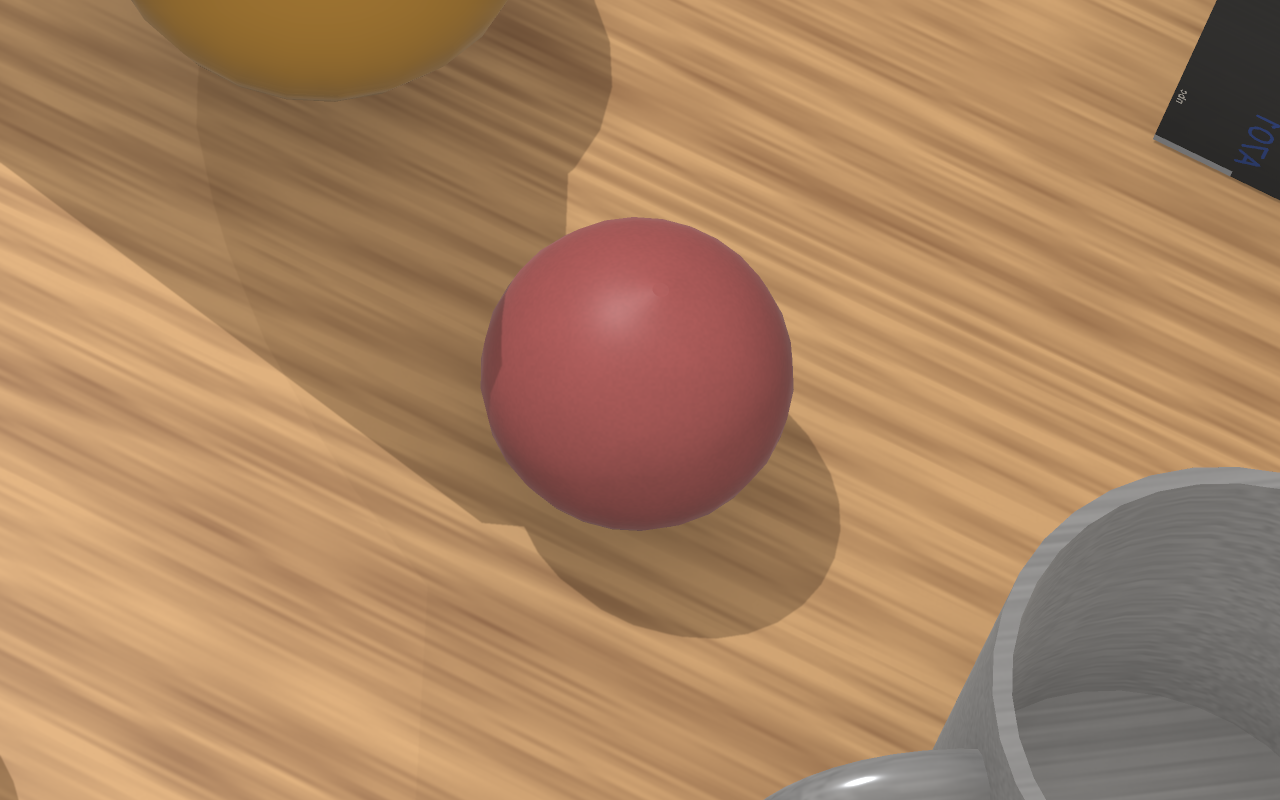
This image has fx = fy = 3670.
Q1. Please report the distance between the lens and the ball at pixel (637, 374). Reply in plain English.
A1. In camera coordinates, the ball at pixel (637, 374) has a depth of 59.9 cm.

Q2. Please report the distance between the lens and the spot at pixel (1122, 19). Reply in plain English.
A2. In this image, the depth of the spot at pixel (1122, 19) is roughly 71.6 cm.

Q3. I'd like the distance from the camera to the spot at pixel (686, 131). Reply in plain English.
A3. The distance between the camera and the spot at pixel (686, 131) comes out to 68.7 cm.

Q4. i need the depth for the spot at pixel (572, 447)
Reply in plain English.
A4. The estimated depth of the spot at pixel (572, 447) from the camera is 60.4 cm.

Q5. which of the spot at pixel (399, 125) and the spot at pixel (877, 799) does the camera see from farther away
Reply in plain English.
A5. From the camera's viewpoint, the farther of the spot at pixel (399, 125) and the spot at pixel (877, 799) is the spot at pixel (399, 125).

Q6. Could you estimate how far the spot at pixel (900, 145) is from the camera? Reply in plain English.
A6. As far as I can tell, the spot at pixel (900, 145) is 69.2 cm from the camera.

Q7. What's the distance from my viewpoint to the spot at pixel (267, 508)? Reply in plain English.
A7. Along the camera's viewing axis, the spot at pixel (267, 508) is 63.2 cm out.

